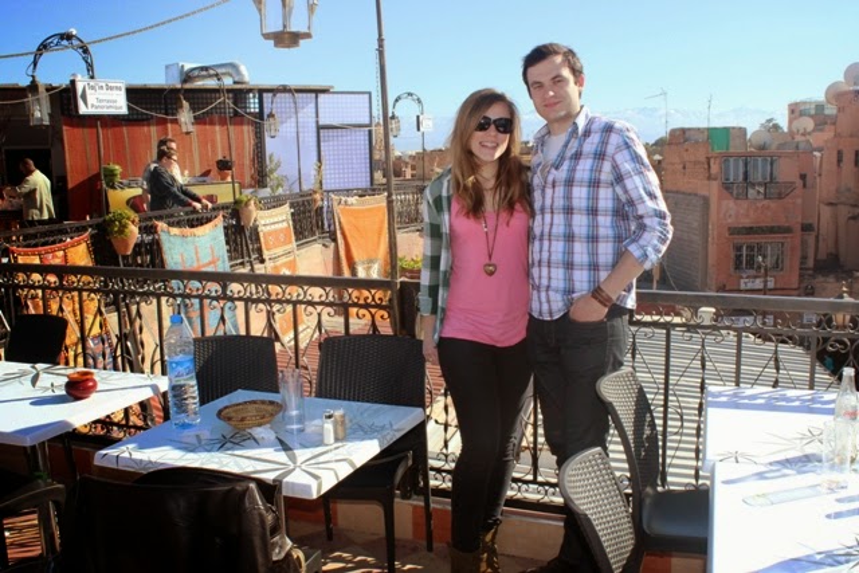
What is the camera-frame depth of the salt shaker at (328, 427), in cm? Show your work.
Opposite edges: (327, 410), (328, 444)
Real span parallel to the image plane ~ 11.9 cm
Span in the image = sqrt((328 - 327)**2 + (444 - 410)**2) = 34 px
Focal length ~ 770 px
Depth = focal length * real span / span in the image = 770 * 11.9 / 34 = 269.5 cm
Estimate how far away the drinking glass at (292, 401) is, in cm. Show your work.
Opposite edges: (290, 368), (294, 433)
Real span parallel to the image plane ~ 23.7 cm
Span in the image = sqrt((294 - 290)**2 + (433 - 368)**2) = 65 px
Depth = focal length * real span / span in the image = 770 * 23.7 / 65 = 280.8 cm
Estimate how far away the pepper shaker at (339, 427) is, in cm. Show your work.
Opposite edges: (338, 409), (341, 441)
Real span parallel to the image plane ~ 11.1 cm
Span in the image = sqrt((341 - 338)**2 + (441 - 409)**2) = 32 px
Depth = focal length * real span / span in the image = 770 * 11.1 / 32 = 267.1 cm
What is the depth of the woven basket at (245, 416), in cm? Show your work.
Opposite edges: (218, 418), (282, 405)
Real span parallel to the image plane ~ 23.6 cm
Span in the image = sqrt((282 - 218)**2 + (418 - 405)**2) = 65 px
Depth = focal length * real span / span in the image = 770 * 23.6 / 65 = 279.6 cm
